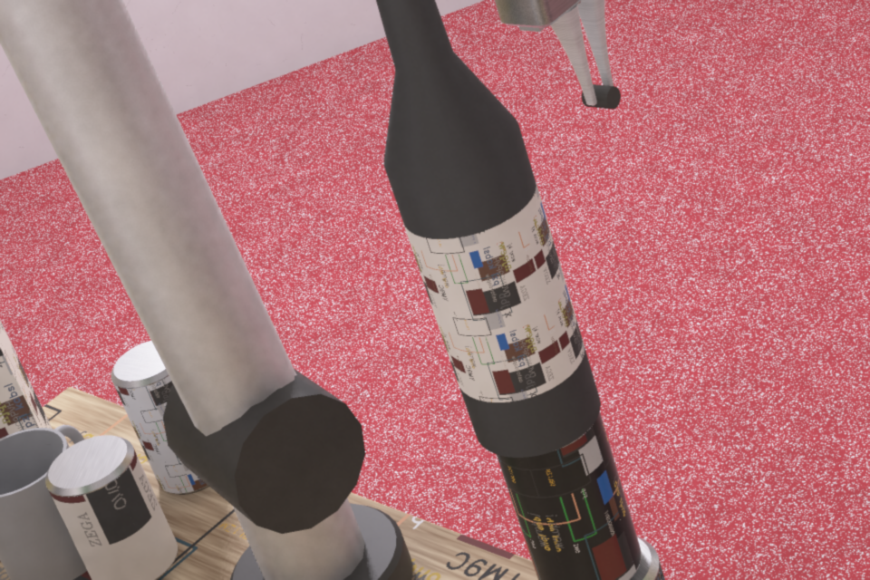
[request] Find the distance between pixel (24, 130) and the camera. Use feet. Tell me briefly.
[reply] The camera is 14.3 feet from pixel (24, 130).
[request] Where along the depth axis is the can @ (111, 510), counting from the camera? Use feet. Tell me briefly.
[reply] 5.0 feet from the camera.
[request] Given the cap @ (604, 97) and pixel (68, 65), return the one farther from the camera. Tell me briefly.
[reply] the cap @ (604, 97)
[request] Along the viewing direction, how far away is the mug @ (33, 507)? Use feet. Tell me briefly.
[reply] 5.1 feet.
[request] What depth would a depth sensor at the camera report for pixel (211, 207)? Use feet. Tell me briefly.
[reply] Approximately 4.3 feet.
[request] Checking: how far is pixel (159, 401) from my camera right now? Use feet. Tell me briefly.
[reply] 5.3 feet, roughly.
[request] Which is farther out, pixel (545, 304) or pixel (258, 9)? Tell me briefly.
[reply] It's pixel (258, 9).
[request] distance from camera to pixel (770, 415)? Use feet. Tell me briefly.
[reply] 9.5 feet.
